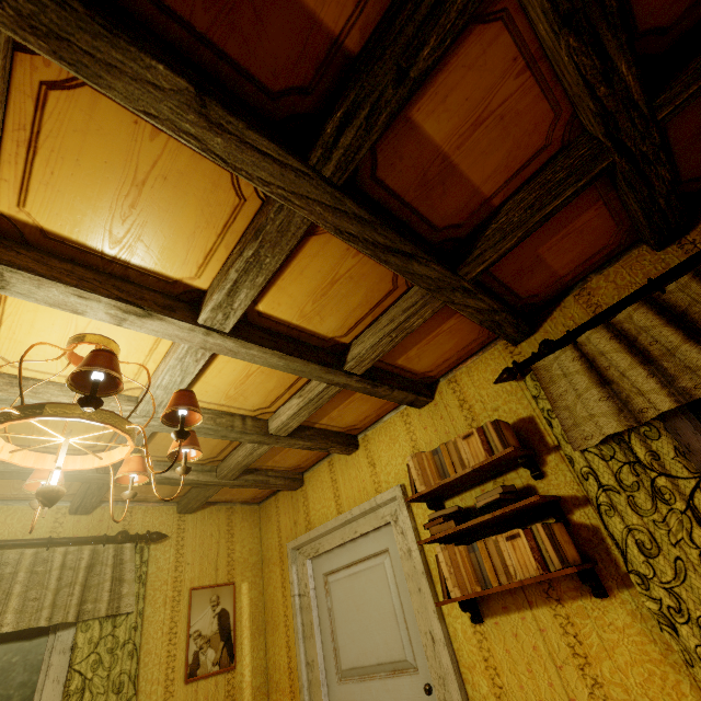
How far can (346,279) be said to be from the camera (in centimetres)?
169

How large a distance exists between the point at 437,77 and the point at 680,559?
6.48 ft

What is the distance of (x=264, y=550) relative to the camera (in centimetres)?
368

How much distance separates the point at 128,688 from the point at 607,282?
4101 millimetres

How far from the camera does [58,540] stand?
265 cm

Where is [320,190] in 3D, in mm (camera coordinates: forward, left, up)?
(1187, 102, 543)

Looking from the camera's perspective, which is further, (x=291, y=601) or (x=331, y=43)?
(x=291, y=601)

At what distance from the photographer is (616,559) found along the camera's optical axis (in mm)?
1613

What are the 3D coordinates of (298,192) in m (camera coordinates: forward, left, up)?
(1.18, 0.17, 0.53)

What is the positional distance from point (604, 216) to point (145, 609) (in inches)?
164

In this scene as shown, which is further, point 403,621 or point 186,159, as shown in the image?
point 403,621

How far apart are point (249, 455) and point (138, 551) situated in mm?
1329

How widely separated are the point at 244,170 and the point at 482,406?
195cm

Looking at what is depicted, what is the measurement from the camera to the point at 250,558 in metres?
3.60

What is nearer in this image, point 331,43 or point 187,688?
point 331,43

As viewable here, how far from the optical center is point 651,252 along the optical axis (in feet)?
6.04

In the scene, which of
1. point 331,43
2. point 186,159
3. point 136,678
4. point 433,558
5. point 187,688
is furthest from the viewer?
point 187,688

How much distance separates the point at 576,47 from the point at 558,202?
0.55 meters

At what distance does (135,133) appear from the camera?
106 cm

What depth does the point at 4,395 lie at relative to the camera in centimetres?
165

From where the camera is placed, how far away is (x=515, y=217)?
1.48 metres

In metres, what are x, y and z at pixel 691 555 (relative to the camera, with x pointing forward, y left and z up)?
(1.34, -1.31, -0.79)

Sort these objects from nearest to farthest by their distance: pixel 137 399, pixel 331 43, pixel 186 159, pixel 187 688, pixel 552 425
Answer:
pixel 331 43
pixel 186 159
pixel 552 425
pixel 137 399
pixel 187 688
